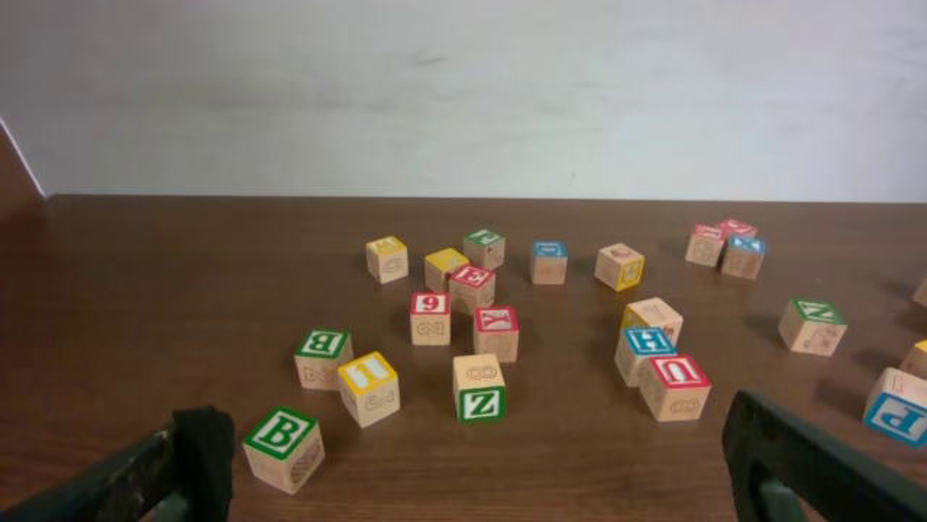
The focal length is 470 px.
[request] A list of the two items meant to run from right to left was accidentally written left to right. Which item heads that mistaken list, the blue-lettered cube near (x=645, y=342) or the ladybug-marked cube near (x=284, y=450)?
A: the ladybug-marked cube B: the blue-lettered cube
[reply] A
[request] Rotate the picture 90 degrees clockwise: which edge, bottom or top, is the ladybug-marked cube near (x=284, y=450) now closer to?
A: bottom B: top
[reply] B
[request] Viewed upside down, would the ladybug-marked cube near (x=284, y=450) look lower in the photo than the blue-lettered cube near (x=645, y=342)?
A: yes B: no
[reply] B
